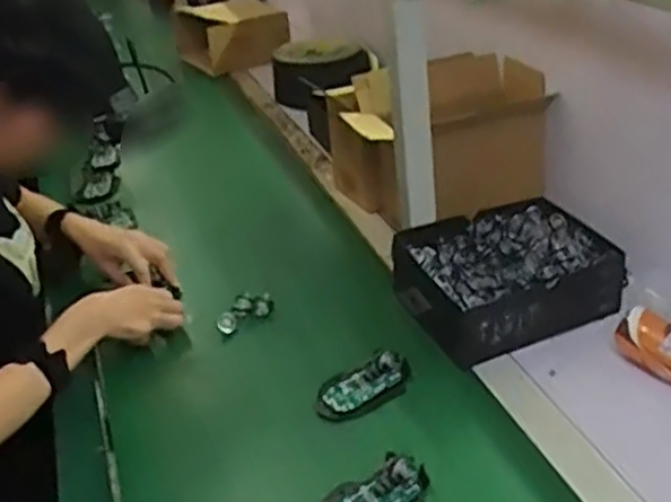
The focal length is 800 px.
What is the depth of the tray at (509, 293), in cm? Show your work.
Opposite edges: (411, 315), (609, 240)
True size ≈ 26.7 cm
Size in the image = √((609 - 411)² + (315 - 240)²) = 212 px
Depth = focal length · true size / size in the image = 800 · 26.7 / 212 = 100.8 cm
